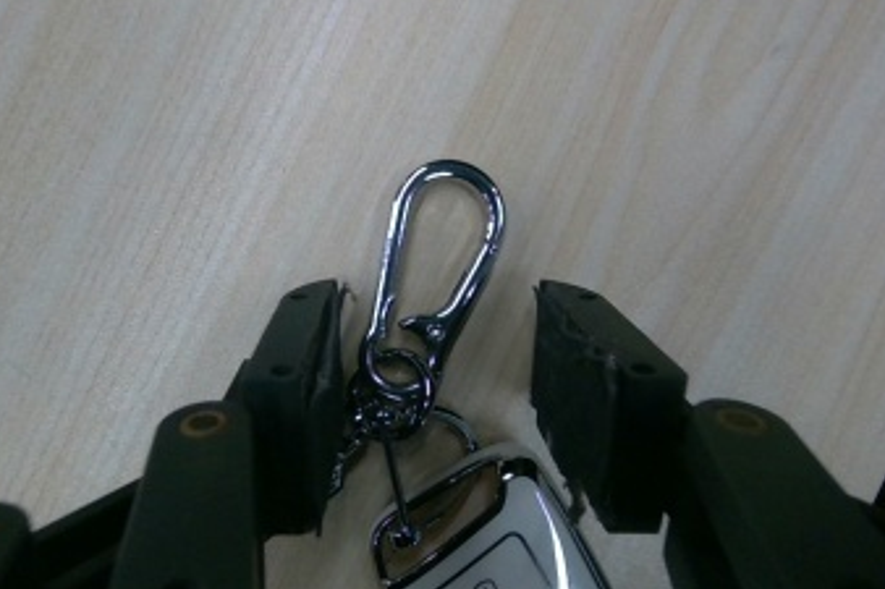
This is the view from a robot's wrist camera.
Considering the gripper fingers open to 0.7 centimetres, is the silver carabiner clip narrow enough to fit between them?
nope
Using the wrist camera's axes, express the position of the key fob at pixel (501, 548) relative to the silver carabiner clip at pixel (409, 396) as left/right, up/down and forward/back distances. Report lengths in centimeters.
right by 1.6 centimetres, down by 2.4 centimetres, back by 1.0 centimetres
